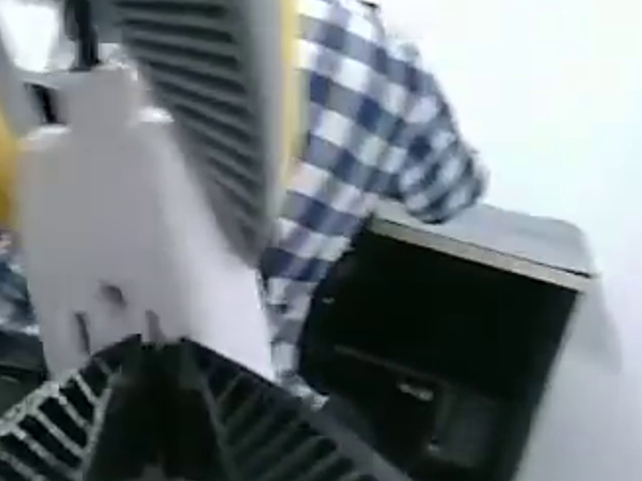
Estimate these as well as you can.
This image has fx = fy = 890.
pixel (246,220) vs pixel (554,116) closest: pixel (246,220)
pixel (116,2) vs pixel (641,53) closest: pixel (116,2)
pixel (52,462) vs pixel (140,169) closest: pixel (52,462)
